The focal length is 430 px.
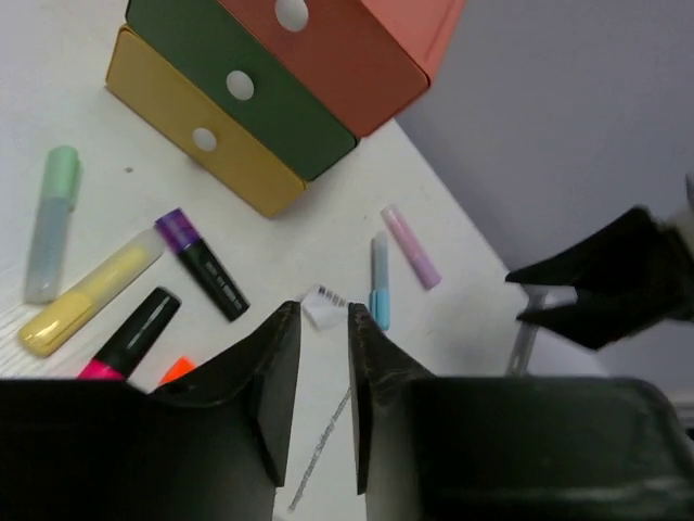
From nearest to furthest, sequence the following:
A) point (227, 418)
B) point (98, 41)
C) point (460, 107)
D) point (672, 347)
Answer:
point (227, 418), point (98, 41), point (460, 107), point (672, 347)

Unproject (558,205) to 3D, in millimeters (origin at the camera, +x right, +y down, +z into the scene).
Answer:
(337, -90, 648)

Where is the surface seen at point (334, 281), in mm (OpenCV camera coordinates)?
(-5, 18, 460)

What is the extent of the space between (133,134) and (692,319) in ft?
1.665

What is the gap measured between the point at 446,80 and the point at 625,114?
238 mm

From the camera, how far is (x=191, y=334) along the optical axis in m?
0.346

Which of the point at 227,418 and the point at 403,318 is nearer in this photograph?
the point at 227,418

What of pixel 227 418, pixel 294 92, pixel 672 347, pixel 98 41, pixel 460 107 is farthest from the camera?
pixel 672 347

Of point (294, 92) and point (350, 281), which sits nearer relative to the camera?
point (294, 92)

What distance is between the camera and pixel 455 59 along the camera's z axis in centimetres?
59.8

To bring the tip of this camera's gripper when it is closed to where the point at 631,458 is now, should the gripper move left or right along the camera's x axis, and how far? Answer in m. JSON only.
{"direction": "right", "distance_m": 0.026}

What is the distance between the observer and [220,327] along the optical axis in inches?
14.32

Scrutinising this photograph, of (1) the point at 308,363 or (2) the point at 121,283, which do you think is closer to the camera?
(2) the point at 121,283

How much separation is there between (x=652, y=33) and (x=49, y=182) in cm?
62.9

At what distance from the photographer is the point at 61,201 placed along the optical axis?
0.302 meters

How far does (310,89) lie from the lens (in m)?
0.302

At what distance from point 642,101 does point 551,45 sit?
5.20 inches

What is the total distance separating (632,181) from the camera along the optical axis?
580 mm

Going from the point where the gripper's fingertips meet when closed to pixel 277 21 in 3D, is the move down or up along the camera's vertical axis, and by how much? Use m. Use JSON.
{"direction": "up", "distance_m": 0.173}

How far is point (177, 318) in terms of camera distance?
1.127 ft

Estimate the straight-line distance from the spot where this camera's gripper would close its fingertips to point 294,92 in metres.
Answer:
0.214

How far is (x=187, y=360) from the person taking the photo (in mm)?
326

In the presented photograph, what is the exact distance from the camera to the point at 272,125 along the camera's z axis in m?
0.338

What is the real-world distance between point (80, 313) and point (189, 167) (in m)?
0.167

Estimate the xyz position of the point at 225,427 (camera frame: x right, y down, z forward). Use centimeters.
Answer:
(-1.7, 2.4, 6.2)

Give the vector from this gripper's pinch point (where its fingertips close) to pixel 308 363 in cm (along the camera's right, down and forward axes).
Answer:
(-2.1, 6.9, 22.2)

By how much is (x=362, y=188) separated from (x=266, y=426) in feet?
1.535
